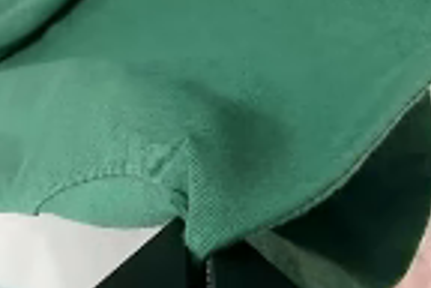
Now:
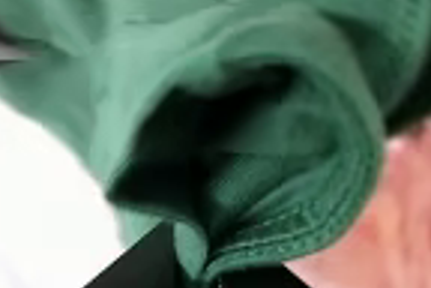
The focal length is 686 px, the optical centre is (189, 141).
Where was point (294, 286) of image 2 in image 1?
on the gripper
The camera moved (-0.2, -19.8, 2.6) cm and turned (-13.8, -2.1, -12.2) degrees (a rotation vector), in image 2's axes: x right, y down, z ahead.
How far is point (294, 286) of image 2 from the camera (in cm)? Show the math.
Match in image 1: it moves with the camera, so can't triangulate
Estimated depth ≈ 15.0 cm
